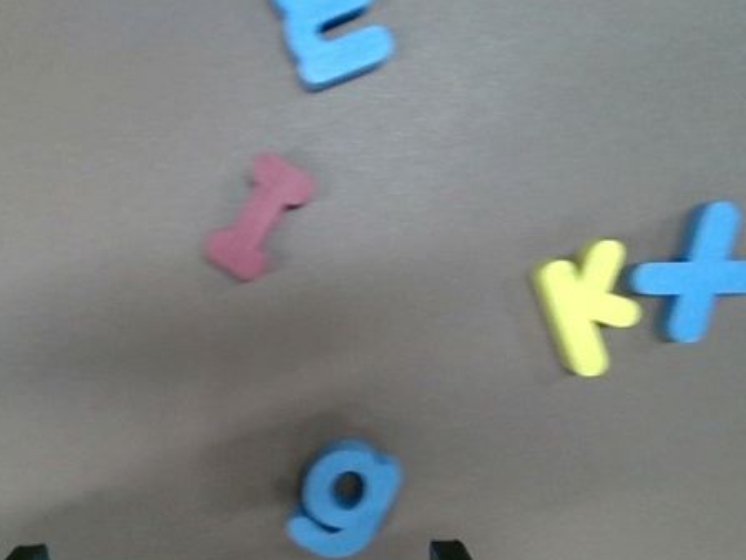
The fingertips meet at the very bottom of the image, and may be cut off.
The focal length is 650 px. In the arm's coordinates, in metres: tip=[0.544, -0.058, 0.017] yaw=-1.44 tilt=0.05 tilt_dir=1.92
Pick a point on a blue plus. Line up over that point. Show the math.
Blue plus: pixel (703, 275)
Going straight down, the gripper lands at: (249, 513)
Error right in the picture ≈ 0.122 m
Error up in the picture ≈ 0.069 m
Picture right, in the arm's axes = (cos(yaw), sin(yaw)) = (cos(-1.44), sin(-1.44)) = (0.130, -0.991)
Picture up, in the arm's axes = (-sin(yaw), cos(yaw)) = (0.991, 0.130)
Move = error right × picture right + error up × picture up = 0.122 × (0.130, -0.991) + 0.069 × (0.991, 0.130) = (0.084, -0.112) m
Goal = tip + move = (0.544, -0.058) + (0.084, -0.112) = (0.628, -0.170) m
Length of the move = √(0.084² + (-0.112)²) = 0.140 m
Lined up before moving (within 0.02 m)? 0.140 ≥ 0.02, so no
